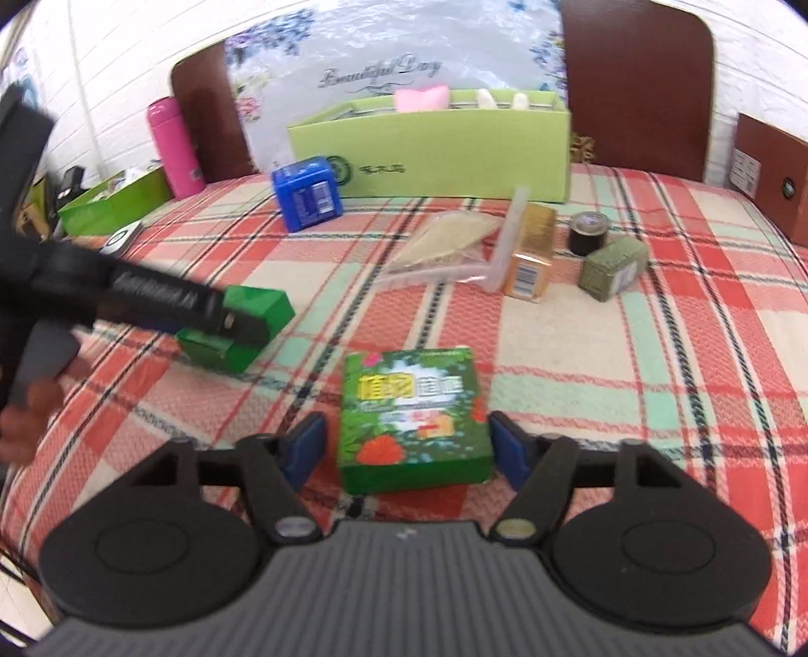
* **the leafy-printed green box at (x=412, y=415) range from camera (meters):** 0.14
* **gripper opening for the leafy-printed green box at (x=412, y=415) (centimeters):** 5
